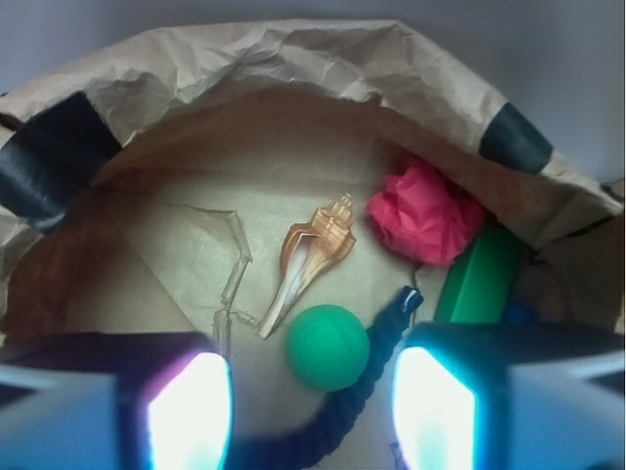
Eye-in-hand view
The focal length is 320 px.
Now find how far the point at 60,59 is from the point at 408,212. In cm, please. 23.2 centimetres
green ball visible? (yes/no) Yes
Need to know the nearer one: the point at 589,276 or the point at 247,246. The point at 589,276
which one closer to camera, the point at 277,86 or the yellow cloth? No yellow cloth in view
